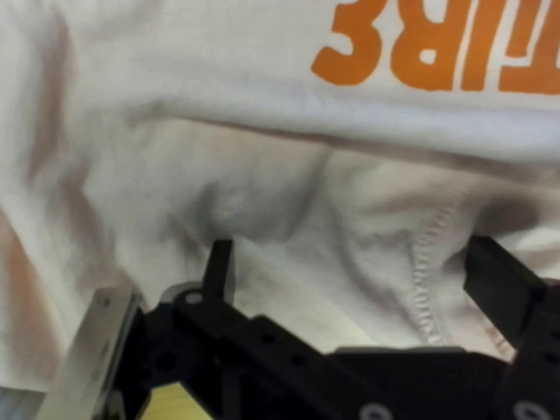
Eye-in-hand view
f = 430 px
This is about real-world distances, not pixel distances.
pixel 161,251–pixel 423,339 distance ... 10.5 centimetres
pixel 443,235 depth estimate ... 15.4 centimetres
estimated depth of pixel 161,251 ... 15.5 centimetres
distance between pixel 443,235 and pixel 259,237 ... 6.6 centimetres
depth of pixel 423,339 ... 16.6 centimetres
